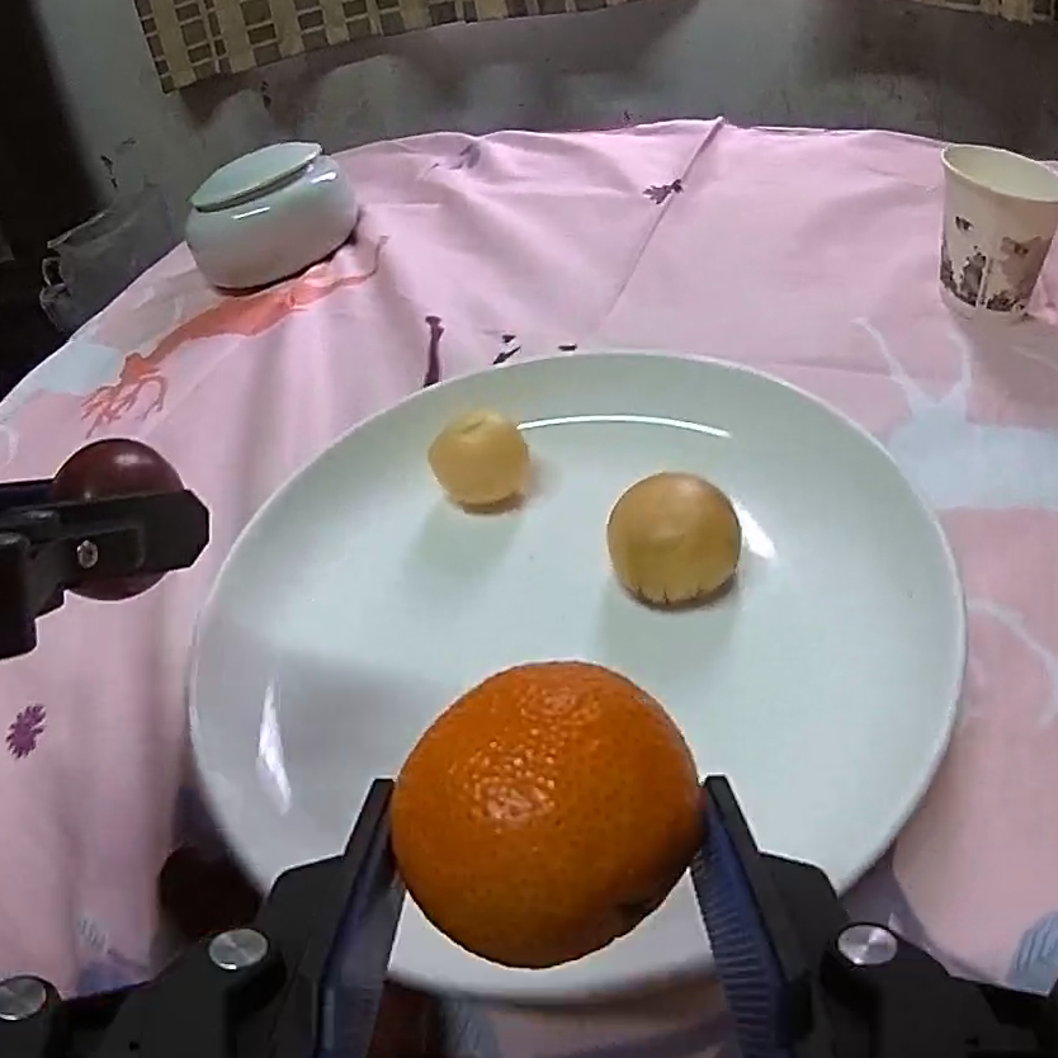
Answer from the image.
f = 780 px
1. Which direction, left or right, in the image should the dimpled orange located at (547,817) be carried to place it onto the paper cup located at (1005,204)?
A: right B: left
A
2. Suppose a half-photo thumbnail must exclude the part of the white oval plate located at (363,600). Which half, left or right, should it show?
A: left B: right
B
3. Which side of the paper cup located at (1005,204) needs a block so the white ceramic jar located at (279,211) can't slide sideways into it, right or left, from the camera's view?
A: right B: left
B
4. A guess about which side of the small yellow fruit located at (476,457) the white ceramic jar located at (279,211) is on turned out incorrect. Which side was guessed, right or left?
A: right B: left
A
